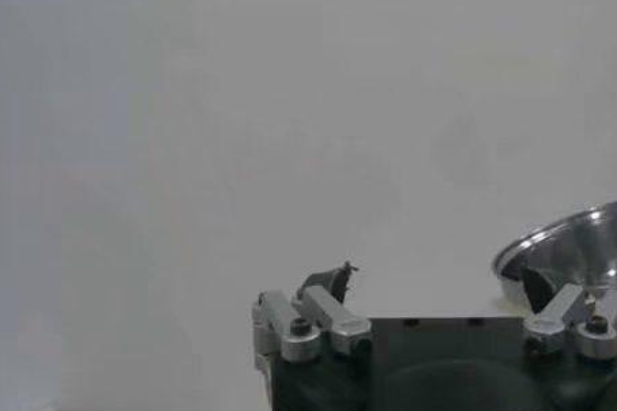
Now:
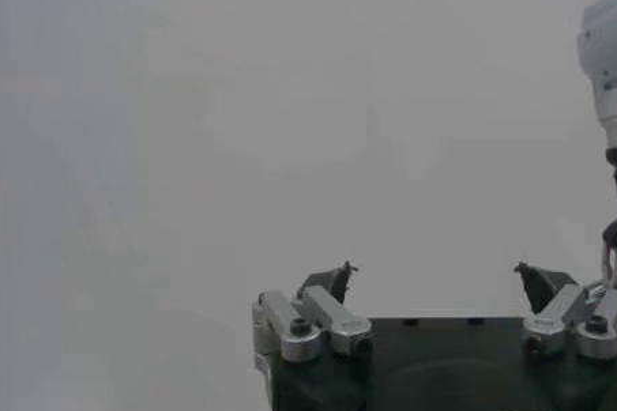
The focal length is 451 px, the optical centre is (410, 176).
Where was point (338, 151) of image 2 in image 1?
[295, 104]
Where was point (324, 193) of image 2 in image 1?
[283, 148]
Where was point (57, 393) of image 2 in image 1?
[11, 365]
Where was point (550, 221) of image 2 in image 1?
[512, 170]
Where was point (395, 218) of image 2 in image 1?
[357, 171]
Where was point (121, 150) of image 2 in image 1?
[61, 108]
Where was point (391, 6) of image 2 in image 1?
out of view
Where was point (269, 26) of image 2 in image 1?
out of view
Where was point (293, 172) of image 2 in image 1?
[249, 127]
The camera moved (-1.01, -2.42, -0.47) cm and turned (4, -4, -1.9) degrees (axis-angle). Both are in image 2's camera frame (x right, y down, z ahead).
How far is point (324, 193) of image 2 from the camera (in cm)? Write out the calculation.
Same point in image 1: (283, 148)
Lens distortion: small
With the camera's turn undone = (283, 148) rotated by (-4, 4, 1.9) degrees = (317, 176)
Disparity in y = 176 − 193 = -17 px
Pixels from centre = 176 − 176 = 0 px
Depth = (focal length × move down − pixels from centre × move ahead) / disparity = (451 × (-2.42) − 0 × (-0.47)) / (-17) = (-1091.42 − 0) / (-17) = -1091.42 / (-17) = 64.2 cm
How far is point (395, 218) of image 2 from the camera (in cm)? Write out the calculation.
Same point in image 1: (357, 171)
Lens distortion: small
With the camera's turn undone = (357, 171) rotated by (-4, 4, 1.9) degrees = (388, 201)
Disparity in y = 201 − 218 = -17 px
Pixels from centre = 201 − 176 = 25 px
Depth = (focal length × move down − pixels from centre × move ahead) / disparity = (451 × (-2.42) − 25 × (-0.47)) / (-17) = (-1091.42 − (-11.75)) / (-17) = -1079.67 / (-17) = 63.5 cm
